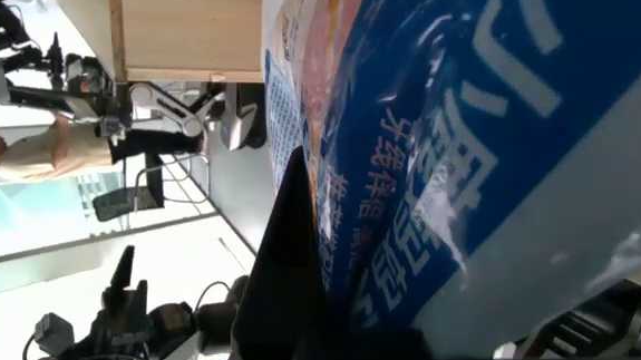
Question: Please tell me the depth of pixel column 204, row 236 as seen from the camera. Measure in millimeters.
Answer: 2757 millimeters

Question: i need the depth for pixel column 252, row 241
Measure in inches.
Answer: 102.0 inches

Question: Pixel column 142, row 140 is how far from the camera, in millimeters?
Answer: 2680 millimeters

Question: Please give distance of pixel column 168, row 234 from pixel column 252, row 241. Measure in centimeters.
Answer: 63.5 centimeters

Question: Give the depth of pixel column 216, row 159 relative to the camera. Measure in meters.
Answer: 2.812 meters

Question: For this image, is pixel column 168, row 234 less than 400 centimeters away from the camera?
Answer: yep

